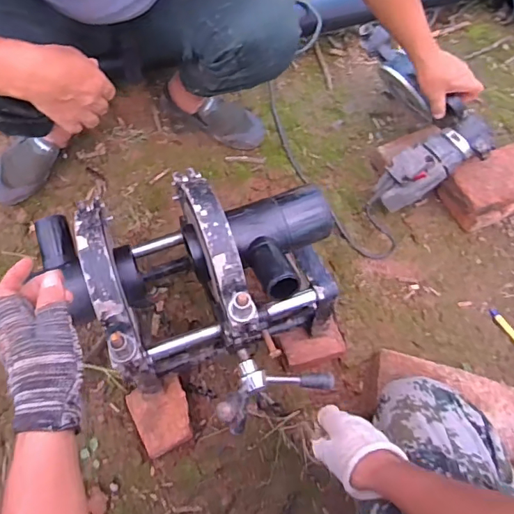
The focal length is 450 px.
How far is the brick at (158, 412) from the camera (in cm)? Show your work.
Opposite edges: (135, 388), (163, 455)
Real span ≈ 12.8 cm
Span in the image = √((163 - 135)² + (455 - 388)²) = 73 px
Depth = focal length × real span / span in the image = 450 × 12.8 / 73 = 78.9 cm
